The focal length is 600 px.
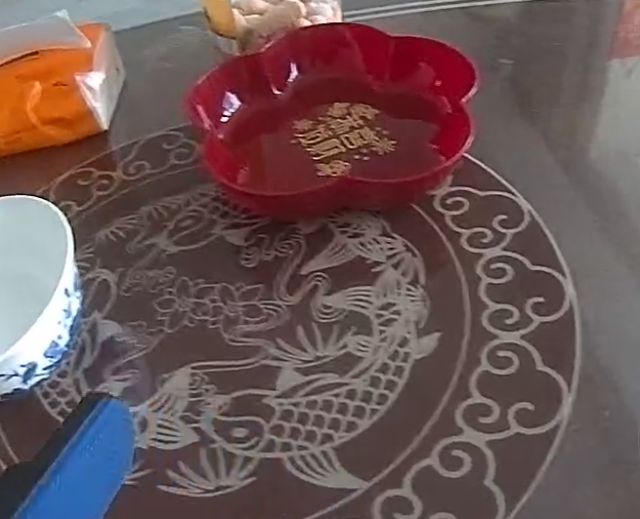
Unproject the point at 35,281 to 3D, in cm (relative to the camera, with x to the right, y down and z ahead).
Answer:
(-15.1, 1.3, 29.3)

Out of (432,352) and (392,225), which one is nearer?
(432,352)

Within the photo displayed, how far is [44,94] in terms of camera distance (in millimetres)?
392

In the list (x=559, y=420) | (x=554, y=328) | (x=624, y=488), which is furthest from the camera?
(x=554, y=328)

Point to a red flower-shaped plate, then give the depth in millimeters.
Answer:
[334, 118], 389 millimeters

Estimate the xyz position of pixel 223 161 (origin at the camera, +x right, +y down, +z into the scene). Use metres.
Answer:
(-0.057, -0.057, 0.348)

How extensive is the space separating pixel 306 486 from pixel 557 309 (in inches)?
5.79

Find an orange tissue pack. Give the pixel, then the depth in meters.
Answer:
[29,97], 0.391 meters

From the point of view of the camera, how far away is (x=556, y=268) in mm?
295

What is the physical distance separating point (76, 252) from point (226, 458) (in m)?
0.165

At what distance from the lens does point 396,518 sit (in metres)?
0.225

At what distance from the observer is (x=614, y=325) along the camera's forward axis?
0.880 feet

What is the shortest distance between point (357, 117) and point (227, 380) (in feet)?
0.650

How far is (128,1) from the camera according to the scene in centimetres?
181.6

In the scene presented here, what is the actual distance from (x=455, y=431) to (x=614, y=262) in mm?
130

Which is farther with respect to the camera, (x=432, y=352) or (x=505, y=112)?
(x=505, y=112)

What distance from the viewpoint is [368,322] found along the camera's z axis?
28.8cm

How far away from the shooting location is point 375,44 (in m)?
0.395

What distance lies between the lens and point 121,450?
10.9 cm
